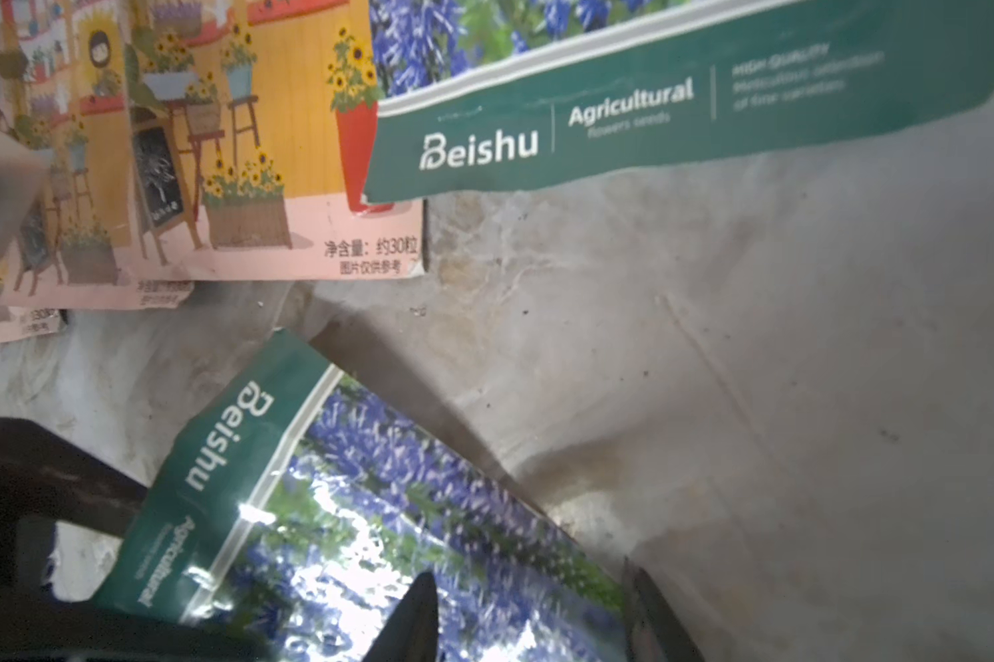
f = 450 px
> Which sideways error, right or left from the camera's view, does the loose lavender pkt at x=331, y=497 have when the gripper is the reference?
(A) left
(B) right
A
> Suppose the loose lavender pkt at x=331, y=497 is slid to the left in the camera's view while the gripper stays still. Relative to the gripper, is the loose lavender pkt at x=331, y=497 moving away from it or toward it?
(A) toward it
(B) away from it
B
